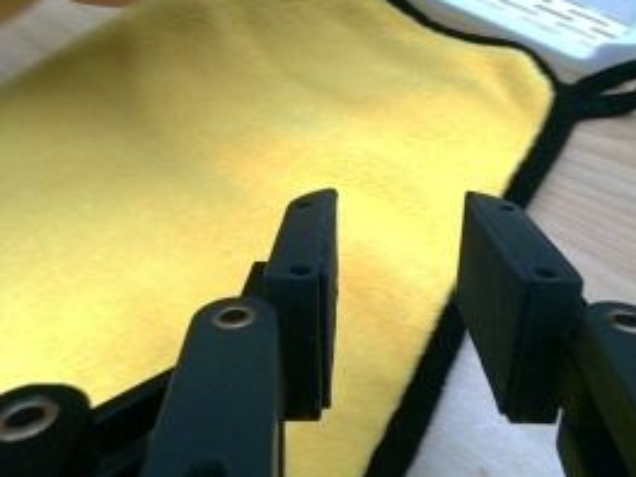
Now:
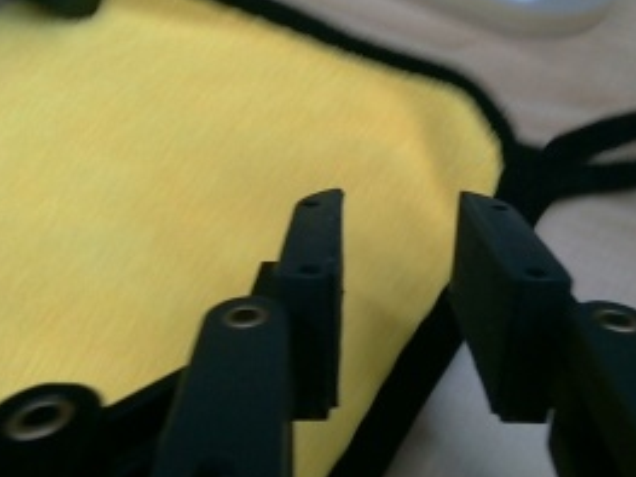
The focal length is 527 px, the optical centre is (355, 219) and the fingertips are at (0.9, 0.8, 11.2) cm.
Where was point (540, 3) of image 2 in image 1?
[591, 60]
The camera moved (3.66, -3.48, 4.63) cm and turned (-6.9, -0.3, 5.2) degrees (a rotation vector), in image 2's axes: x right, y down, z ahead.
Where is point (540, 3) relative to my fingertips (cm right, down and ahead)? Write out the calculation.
Match in image 1: (591, 60)
Lens distortion: small
Without the rotation = (591, 60) rotated by (6.9, 0.3, -5.2) degrees = (587, -35)
Disparity in x = 587 - 540 = 47 px
Pixels from centre = 587 - 355 = 232 px
Depth = (focal length * move right - pixels from centre * move ahead) / disparity = (527 * 3.66 - 232 * 4.63) / 47 = (1928.82 - 1074.16) / 47 = 854.66 / 47 = 18.2 cm
Right of the camera = (x - centre x) * depth / focal length = (540 - 355) * 18.2 / 527 = 6.4 cm
Down from the camera = (y - centre y) * depth / focal length = (3 - 219) * 18.2 / 527 = -7.5 cm
From the fingertips = (right, down, depth) - fingertips = (6.4, -7.5, 18.2) - (0.9, 0.8, 11.2) = (5.5, -8.3, 7.0) cm
Between the fingers? no
